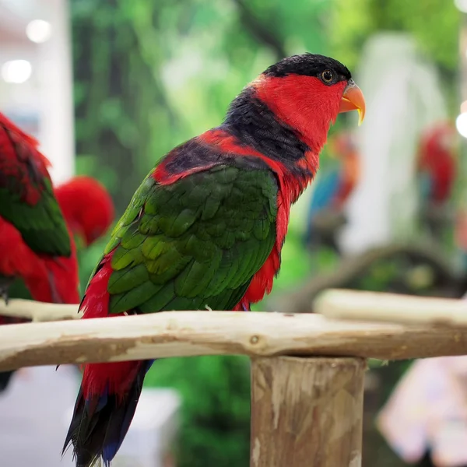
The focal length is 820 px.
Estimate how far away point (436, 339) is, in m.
0.416
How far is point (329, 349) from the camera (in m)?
0.417
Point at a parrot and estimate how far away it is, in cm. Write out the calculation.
Location: (206, 227)
Edge pixels: (63, 451), (324, 56)
Size in pixels = sqrt((324 - 63)**2 + (451 - 56)**2) = 473 px
True size ~ 27.2 cm
Depth = focal length * true size / size in pixels = 820 * 27.2 / 473 = 47.2 cm
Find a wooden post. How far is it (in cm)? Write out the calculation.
Location: (307, 412)
Edge pixels: (251, 437), (363, 386)
Size in pixels = sqrt((363 - 251)**2 + (437 - 386)**2) = 123 px
True size ~ 6.3 cm
Depth = focal length * true size / size in pixels = 820 * 6.3 / 123 = 42.0 cm
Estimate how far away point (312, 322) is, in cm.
41.7
